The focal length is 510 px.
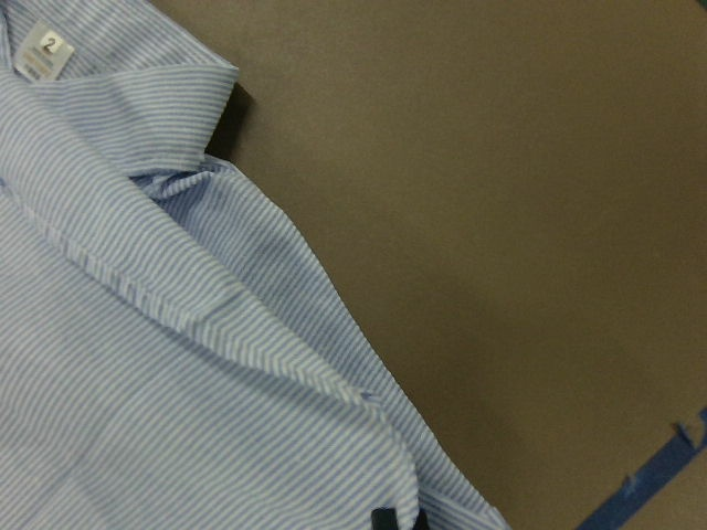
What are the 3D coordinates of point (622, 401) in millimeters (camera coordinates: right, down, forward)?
(100, 52, 191)

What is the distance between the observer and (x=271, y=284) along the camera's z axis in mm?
204

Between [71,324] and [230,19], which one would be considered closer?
[71,324]

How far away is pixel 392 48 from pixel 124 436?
186mm

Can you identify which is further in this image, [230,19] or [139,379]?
[230,19]

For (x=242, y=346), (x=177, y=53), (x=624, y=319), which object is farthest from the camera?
(x=177, y=53)

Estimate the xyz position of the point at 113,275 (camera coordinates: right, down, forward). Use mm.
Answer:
(-87, 4, 184)

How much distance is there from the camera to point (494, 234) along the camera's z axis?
0.668ft

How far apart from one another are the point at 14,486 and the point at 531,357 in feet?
0.681

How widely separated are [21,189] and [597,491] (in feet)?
0.800

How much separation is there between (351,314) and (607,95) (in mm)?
135

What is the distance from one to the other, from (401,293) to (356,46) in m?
0.107

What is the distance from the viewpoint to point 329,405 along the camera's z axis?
164 mm

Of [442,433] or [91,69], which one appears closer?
[442,433]

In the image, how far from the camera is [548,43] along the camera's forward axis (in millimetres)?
211

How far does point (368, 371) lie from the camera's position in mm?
197

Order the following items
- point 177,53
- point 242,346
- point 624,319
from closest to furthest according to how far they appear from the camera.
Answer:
1. point 242,346
2. point 624,319
3. point 177,53

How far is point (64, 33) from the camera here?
0.742ft

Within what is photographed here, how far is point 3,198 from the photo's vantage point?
0.211m

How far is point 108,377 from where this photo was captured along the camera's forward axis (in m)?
0.189

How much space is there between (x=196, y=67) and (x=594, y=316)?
18.5 centimetres

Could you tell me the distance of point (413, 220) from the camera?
0.208m

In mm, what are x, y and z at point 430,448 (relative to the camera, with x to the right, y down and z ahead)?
(26, 64, 177)
